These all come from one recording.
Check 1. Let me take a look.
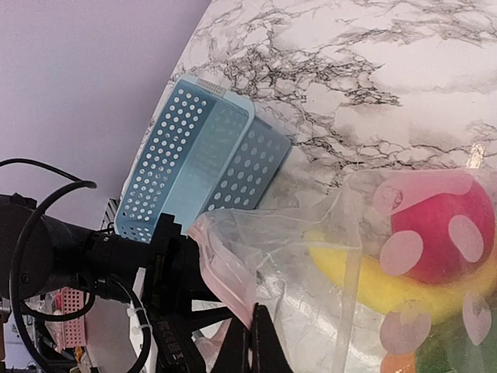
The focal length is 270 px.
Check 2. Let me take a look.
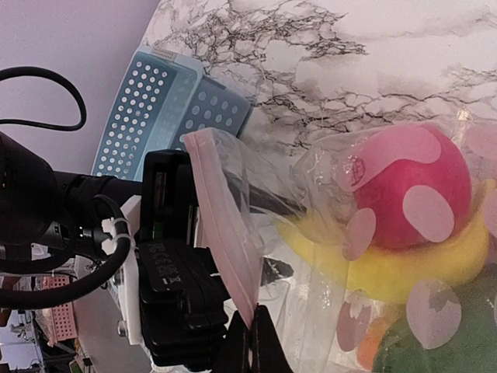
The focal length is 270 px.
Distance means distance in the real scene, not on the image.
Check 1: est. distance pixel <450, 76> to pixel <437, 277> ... 19.5 cm
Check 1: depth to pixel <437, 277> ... 17.6 cm
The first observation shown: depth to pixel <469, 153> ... 17.9 cm
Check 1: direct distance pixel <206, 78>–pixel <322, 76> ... 26.3 cm
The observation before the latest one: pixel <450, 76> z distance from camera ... 19.8 cm
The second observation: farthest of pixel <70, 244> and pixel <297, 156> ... pixel <297, 156>
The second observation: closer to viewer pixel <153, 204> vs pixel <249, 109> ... pixel <153, 204>
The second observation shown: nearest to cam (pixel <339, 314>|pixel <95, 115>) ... pixel <339, 314>
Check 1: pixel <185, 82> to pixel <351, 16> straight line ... 26.6 cm
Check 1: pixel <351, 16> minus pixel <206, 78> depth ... -20.3 cm
